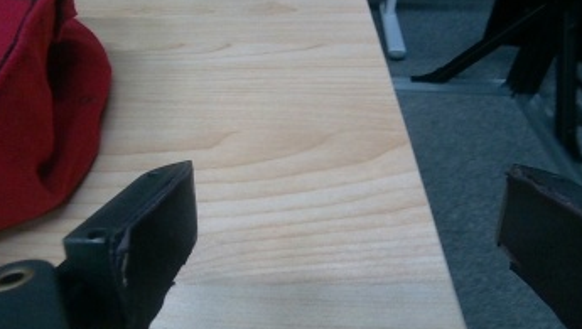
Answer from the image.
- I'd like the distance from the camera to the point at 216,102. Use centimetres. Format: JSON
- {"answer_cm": 21.2}
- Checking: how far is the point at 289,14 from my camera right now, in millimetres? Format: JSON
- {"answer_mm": 298}
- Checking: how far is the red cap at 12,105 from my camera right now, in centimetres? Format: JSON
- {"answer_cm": 13.7}
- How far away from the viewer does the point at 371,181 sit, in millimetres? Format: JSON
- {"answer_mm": 166}
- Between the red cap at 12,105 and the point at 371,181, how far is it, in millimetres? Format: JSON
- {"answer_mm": 144}
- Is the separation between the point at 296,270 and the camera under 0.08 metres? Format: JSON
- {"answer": false}
